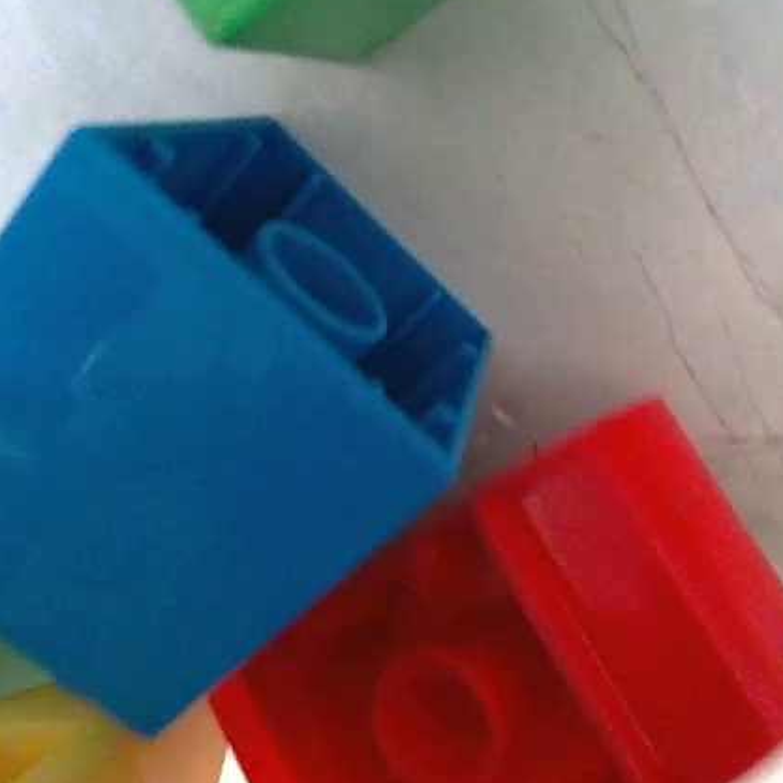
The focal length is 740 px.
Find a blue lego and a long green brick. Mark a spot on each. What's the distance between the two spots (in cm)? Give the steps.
Blue lego: at (196, 385), depth: about 4.9 cm
Long green brick: at (333, 4), depth: about 4.6 cm
Offset in the image plane: about 2.6 cm
Depth offset = 4.9 - 4.6 = 0.3 cm
Distance = sqrt(offset in the image plane^2 + depth offset^2) = sqrt(2.6^2 + 0.3^2) = 2.6 cm
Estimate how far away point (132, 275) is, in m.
0.046
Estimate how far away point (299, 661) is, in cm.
7.1
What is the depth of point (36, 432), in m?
0.050
